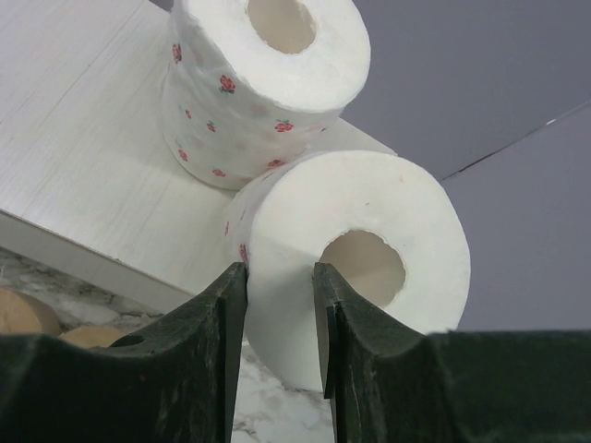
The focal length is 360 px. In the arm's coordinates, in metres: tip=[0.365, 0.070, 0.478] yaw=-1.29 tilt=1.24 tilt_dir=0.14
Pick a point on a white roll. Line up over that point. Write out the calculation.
White roll: at (366, 212)
Spot straight below the gripper: (280, 267)
Gap right in the image ~ 0.031 m
Gap up in the image ~ 0.021 m
Image right, in the arm's axes = (cos(yaw), sin(yaw)) = (cos(-1.29), sin(-1.29)) = (0.277, -0.961)
Image up, in the arm's axes = (-sin(yaw), cos(yaw)) = (0.961, 0.277)
Move = gap right * image right + gap up * image up = 0.031 * (0.277, -0.961) + 0.021 * (0.961, 0.277) = (0.029, -0.024) m
New position = tip + move = (0.365, 0.070) + (0.029, -0.024) = (0.394, 0.046) m
Length of the move = sqrt(0.029**2 + (-0.024)**2) = 0.038 m
Already lined up (within 0.02 m)? 0.038 >= 0.02, so no
